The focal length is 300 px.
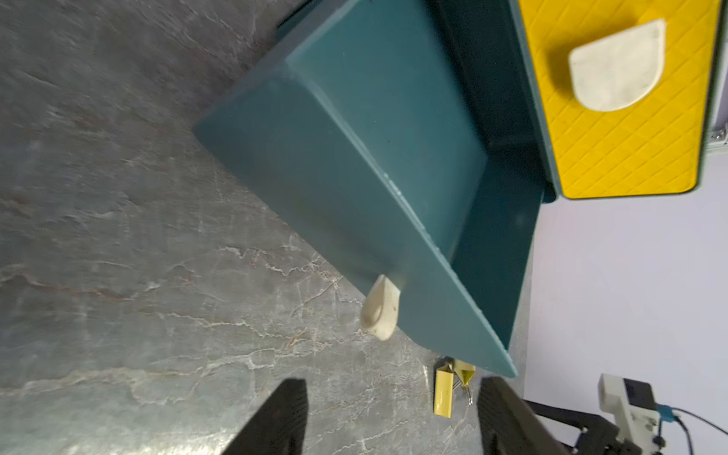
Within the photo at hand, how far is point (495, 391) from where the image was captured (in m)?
0.082

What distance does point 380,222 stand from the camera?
0.324 ft

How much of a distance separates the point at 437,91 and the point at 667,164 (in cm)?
14.5

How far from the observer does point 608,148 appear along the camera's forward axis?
167 mm

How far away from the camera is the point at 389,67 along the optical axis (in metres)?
0.181

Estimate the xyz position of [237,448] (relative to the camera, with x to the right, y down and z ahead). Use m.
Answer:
(-0.028, 0.047, 0.072)

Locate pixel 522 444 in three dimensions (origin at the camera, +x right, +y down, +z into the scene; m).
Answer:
(0.036, 0.045, 0.066)

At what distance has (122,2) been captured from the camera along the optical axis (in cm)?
15.7

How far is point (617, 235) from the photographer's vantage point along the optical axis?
2.223 feet

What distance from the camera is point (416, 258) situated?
107 millimetres

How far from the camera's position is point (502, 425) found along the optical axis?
72mm

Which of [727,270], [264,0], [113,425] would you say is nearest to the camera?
[113,425]

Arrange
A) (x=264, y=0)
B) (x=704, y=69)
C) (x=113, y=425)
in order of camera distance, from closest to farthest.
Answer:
(x=704, y=69) < (x=113, y=425) < (x=264, y=0)

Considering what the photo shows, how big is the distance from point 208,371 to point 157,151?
11.7 cm

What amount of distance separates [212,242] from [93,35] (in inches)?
4.14

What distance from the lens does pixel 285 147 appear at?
0.090 meters

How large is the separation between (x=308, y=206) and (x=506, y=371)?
0.445ft

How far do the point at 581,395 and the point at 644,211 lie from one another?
42.5 centimetres

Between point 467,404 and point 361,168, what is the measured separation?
1.490 feet

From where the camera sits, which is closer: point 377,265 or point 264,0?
point 377,265

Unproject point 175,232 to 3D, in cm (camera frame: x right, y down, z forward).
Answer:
(-10.0, 0.2, 17.2)

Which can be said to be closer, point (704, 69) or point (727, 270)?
point (704, 69)

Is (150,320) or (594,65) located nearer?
(594,65)
